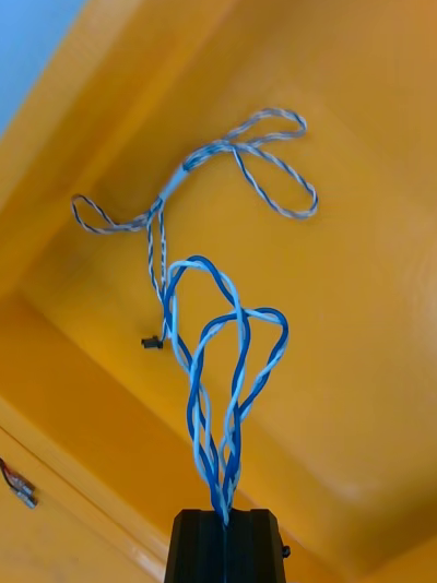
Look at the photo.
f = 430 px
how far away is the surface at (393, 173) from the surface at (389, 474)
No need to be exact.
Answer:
7 inches
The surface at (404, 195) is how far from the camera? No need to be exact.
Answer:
8 inches
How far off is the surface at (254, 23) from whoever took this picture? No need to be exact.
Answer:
8 inches
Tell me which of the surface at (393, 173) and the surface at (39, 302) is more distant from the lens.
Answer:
The surface at (39, 302)
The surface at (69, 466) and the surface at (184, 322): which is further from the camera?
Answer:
The surface at (184, 322)
